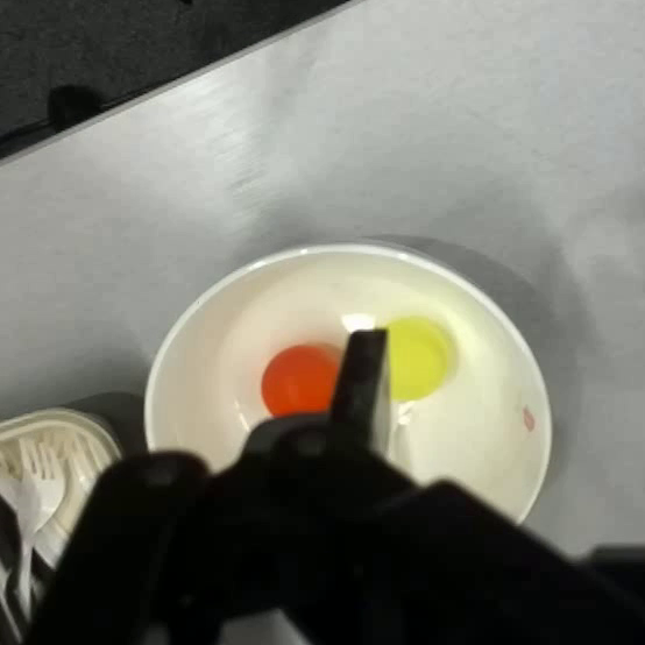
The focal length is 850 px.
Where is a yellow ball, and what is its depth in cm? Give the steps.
Pixel: (418, 346)
Endpoints: (420, 316), (422, 397)
Apparent size = sqrt((422 - 420)^2 + (397 - 316)^2) = 81 px
Real size: about 3.8 cm
Depth = focal length * real size / apparent size = 850 * 3.8 / 81 = 39.9 cm
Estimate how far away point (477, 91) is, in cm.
40.1
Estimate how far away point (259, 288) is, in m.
0.396
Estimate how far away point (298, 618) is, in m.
0.115
